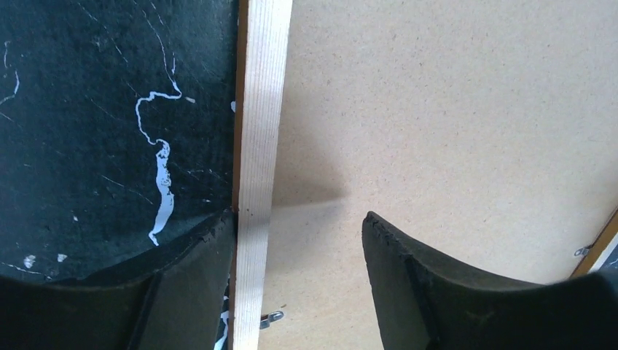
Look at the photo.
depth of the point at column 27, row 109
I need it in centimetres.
11.1cm
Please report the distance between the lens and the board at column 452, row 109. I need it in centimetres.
16.3cm
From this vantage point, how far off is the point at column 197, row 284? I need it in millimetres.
94mm
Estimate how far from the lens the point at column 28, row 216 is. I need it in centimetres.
12.8cm
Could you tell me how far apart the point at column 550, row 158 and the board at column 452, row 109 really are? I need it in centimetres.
10.1cm
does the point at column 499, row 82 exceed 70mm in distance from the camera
Yes
